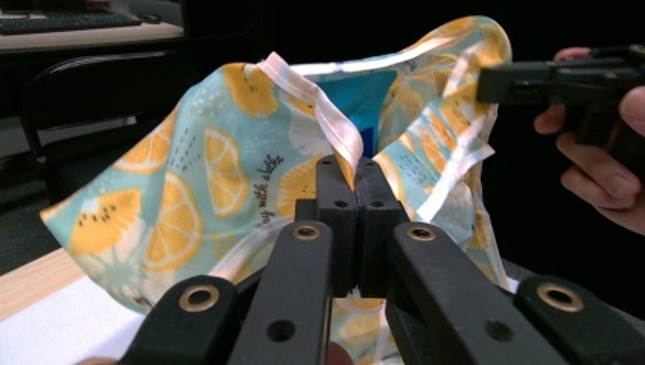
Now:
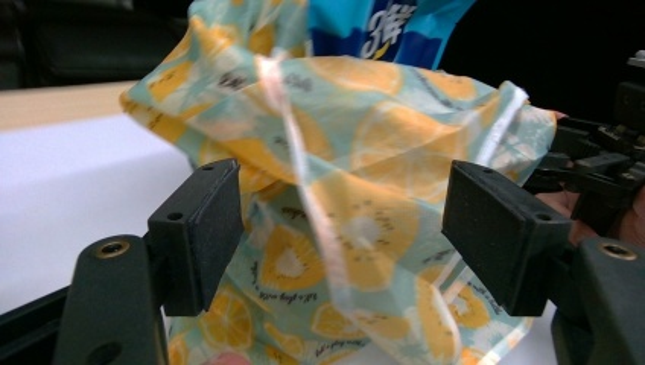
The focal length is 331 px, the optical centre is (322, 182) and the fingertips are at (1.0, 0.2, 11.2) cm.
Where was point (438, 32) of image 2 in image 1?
[366, 123]
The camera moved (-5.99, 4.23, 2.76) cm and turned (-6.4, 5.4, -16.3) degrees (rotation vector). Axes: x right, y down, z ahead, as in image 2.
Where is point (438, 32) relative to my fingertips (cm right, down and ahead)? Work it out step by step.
Match in image 1: (366, 123)
Lens distortion: small
Corrected for the turn = (366, 123) rotated by (6.4, -5.4, 16.3) degrees = (356, 96)
Parallax in x = 356 - 438 = -82 px
Pixels from centre = 356 - 322 = 34 px
Depth = (focal length * move right - pixels from centre * move ahead) / parallax = (331 * (-5.99) - 34 * 2.76) / (-82) = (-1982.69 - 93.84) / (-82) = -2076.53 / (-82) = 25.3 cm
Right of the camera = (x - centre x) * depth / focal length = (438 - 322) * 25.3 / 331 = 8.9 cm
Down from the camera = (y - centre y) * depth / focal length = (32 - 182) * 25.3 / 331 = -11.5 cm
From the fingertips = (right, down, depth) - fingertips = (8.9, -11.5, 25.3) - (1.0, 0.2, 11.2) = (7.9, -11.7, 14.1) cm
Between the fingers? no
